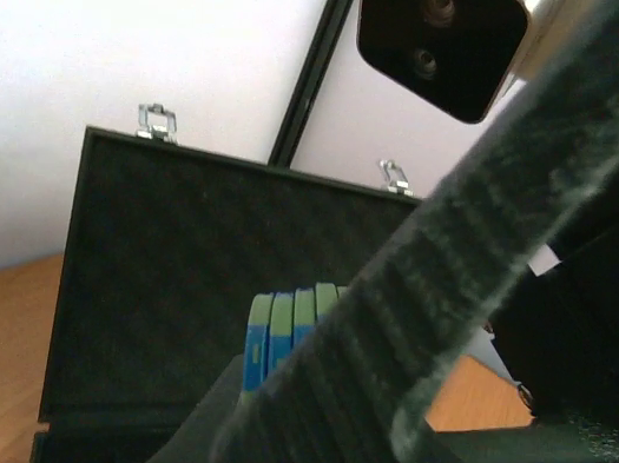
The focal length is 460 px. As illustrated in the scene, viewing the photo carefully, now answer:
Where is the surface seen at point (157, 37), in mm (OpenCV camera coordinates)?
(-158, -203, 471)

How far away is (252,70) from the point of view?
0.63m

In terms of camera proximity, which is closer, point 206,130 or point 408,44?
point 408,44

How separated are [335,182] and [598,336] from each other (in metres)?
0.28

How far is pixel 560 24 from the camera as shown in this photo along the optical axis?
0.11 m

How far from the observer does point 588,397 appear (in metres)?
0.10

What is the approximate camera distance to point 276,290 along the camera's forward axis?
37.2cm

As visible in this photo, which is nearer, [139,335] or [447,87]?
[447,87]

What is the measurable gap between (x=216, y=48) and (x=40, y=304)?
0.34m

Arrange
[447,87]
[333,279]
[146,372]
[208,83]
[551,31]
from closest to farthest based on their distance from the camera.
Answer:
[551,31], [447,87], [146,372], [333,279], [208,83]

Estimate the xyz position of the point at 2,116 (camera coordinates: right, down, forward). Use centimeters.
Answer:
(-26.4, -10.0, 38.8)

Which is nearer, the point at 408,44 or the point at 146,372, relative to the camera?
the point at 408,44

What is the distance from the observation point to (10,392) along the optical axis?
35.9 cm

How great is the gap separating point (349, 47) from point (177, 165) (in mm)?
496

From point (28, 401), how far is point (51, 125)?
0.805 ft

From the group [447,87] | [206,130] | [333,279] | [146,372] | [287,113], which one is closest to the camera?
[447,87]

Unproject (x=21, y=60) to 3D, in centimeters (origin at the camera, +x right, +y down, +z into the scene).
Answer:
(-24.1, -14.3, 37.5)

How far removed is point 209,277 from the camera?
0.35 m

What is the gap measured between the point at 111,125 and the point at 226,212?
0.23 meters

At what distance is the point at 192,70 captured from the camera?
0.54m

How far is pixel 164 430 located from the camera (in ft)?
1.12

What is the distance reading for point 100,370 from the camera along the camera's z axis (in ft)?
1.07

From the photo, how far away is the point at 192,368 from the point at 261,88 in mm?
443
